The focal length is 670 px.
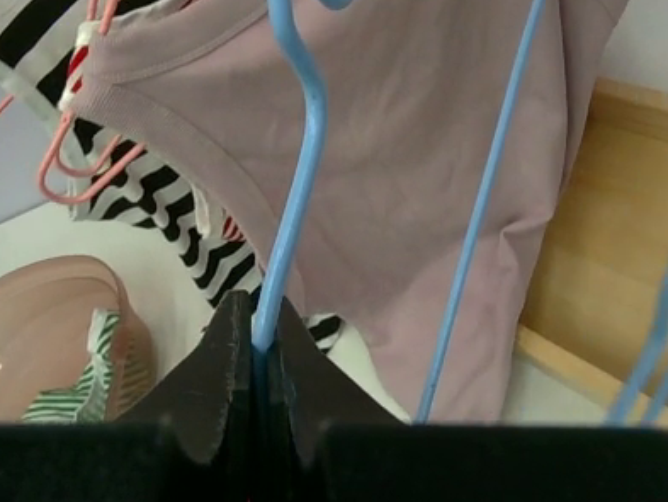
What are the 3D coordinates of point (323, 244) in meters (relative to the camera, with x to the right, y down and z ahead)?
(-0.008, -0.005, 0.448)

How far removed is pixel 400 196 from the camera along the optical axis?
1.516 ft

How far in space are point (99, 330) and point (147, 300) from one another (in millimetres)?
131

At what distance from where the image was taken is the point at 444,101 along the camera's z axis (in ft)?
1.356

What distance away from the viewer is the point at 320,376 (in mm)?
97

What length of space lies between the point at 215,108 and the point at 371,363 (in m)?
0.350

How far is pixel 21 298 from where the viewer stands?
2.570 feet

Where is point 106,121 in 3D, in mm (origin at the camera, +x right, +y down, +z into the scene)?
(-112, -64, 317)

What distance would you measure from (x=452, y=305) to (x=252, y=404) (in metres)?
0.450

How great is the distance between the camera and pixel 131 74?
307mm

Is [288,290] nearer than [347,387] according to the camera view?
No

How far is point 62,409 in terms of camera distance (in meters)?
0.701

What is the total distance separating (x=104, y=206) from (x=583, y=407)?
400 millimetres

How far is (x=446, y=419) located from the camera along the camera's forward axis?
53.5 cm

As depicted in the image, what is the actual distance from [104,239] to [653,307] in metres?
0.665

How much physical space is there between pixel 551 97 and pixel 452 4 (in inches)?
4.51

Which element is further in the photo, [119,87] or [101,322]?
[101,322]

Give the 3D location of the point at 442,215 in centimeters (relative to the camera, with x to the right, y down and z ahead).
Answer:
(7.8, -2.6, 49.4)

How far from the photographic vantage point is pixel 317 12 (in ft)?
1.055

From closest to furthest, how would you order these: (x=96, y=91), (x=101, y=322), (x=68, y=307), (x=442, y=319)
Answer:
(x=96, y=91), (x=442, y=319), (x=101, y=322), (x=68, y=307)

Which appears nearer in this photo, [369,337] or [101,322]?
[369,337]

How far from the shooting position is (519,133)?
17.94 inches

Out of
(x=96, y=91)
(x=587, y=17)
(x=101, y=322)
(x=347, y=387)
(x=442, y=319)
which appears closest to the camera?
(x=347, y=387)
